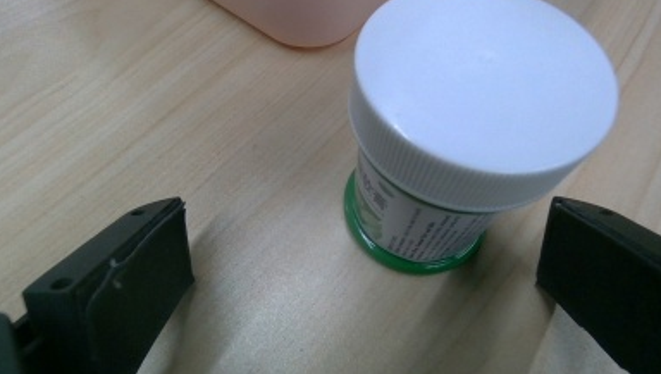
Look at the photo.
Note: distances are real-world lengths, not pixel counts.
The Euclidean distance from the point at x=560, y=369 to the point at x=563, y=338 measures 0.3 in.
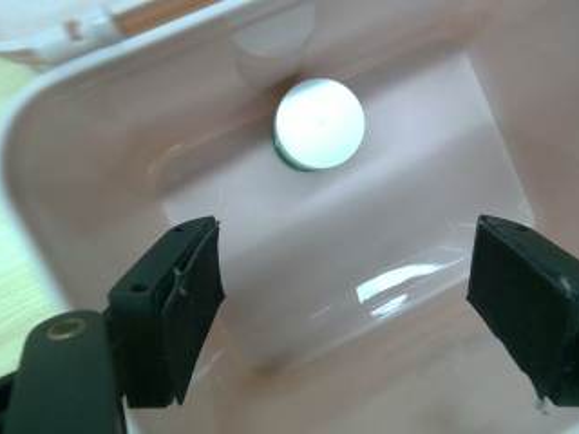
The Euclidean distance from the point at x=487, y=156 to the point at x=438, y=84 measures 2.2 in.
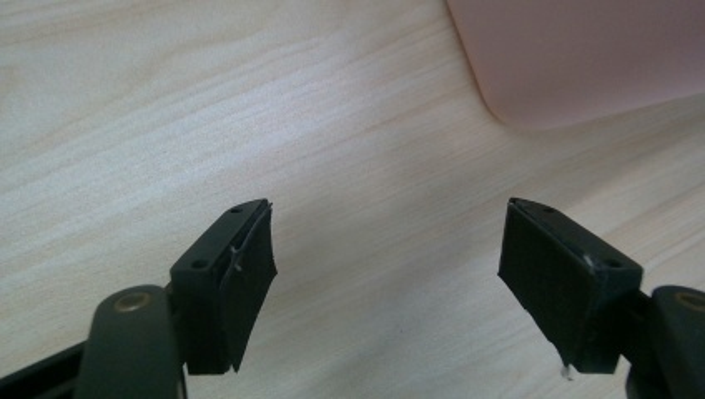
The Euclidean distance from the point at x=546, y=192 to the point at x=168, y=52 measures 6.4 in.
